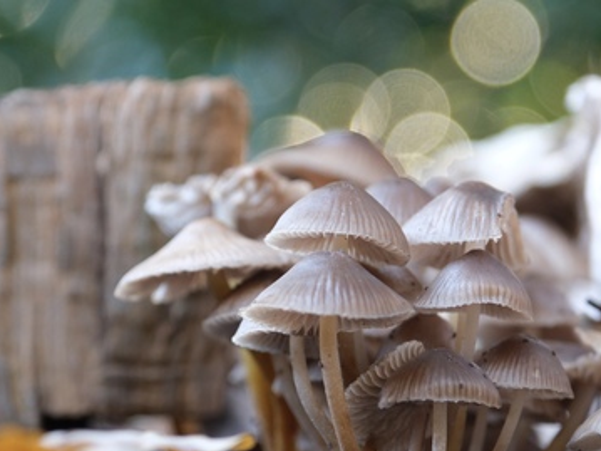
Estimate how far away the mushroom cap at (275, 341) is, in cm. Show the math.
Edge pixels: (235, 332), (319, 352)
Physical size ≈ 1.8 cm
Apparent size = √((319 − 235)² + (352 − 332)²) = 86 px
Focal length ≈ 2560 px
Depth = focal length × physical size ÷ apparent size = 2560 × 1.8 ÷ 86 = 53.6 cm
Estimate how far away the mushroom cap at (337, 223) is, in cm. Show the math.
Edge pixels: (266, 235), (410, 258)
Physical size ≈ 2.9 cm
Apparent size = √((410 − 266)² + (258 − 235)²) = 146 px
Depth = focal length × physical size ÷ apparent size = 2560 × 2.9 ÷ 146 = 50.8 cm
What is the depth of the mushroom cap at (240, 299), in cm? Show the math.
Edge pixels: (266, 270), (213, 337)
Physical size ≈ 1.7 cm
Apparent size = √((266 − 213)² + (337 − 270)²) = 85 px
Depth = focal length × physical size ÷ apparent size = 2560 × 1.7 ÷ 85 = 51.2 cm
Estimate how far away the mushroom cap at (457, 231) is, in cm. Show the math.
Edge pixels: (402, 226), (519, 225)
Physical size ≈ 2.3 cm
Apparent size = √((519 − 402)² + (226 − 225)²) = 117 px
Depth = focal length × physical size ÷ apparent size = 2560 × 2.3 ÷ 117 = 50.3 cm
